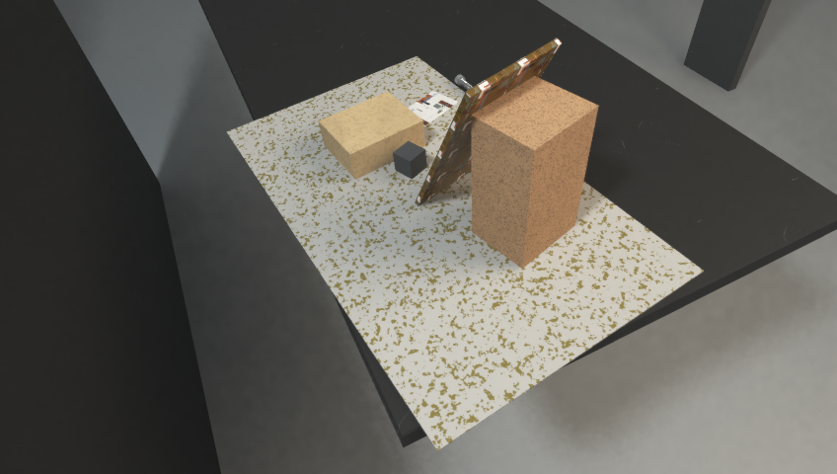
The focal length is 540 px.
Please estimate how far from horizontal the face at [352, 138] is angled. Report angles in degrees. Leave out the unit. 0
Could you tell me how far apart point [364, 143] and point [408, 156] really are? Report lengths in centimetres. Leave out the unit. 6.1
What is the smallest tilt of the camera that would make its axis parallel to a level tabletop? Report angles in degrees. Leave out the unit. 48
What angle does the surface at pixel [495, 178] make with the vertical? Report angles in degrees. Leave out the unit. 0
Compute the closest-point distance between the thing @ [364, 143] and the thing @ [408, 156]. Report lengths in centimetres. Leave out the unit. 0.9
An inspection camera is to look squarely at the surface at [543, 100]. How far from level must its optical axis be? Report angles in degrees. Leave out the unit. 90
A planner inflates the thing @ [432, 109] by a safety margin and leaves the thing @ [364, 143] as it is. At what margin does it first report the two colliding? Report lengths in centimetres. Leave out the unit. 0.7
